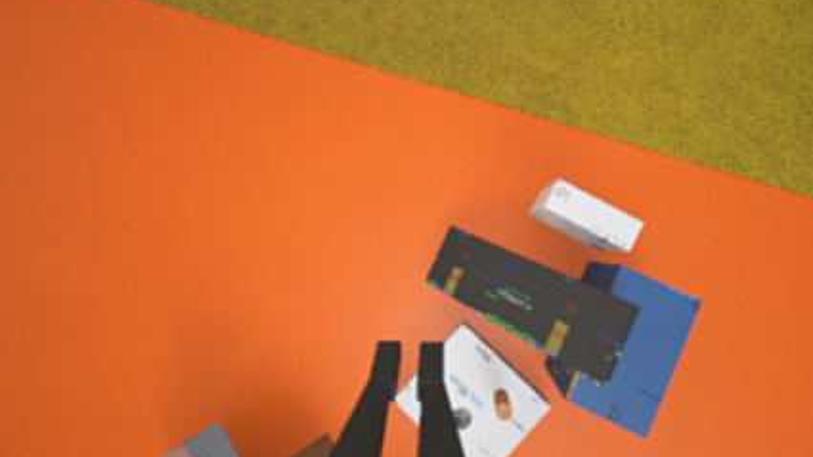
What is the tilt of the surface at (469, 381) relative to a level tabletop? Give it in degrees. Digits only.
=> 0
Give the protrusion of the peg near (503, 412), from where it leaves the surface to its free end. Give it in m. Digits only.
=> 0.03
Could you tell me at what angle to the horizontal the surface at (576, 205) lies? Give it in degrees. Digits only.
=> 0
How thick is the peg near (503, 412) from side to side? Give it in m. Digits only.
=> 0.01
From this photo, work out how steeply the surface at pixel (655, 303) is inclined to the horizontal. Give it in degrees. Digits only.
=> 0
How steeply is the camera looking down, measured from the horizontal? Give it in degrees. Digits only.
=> 82
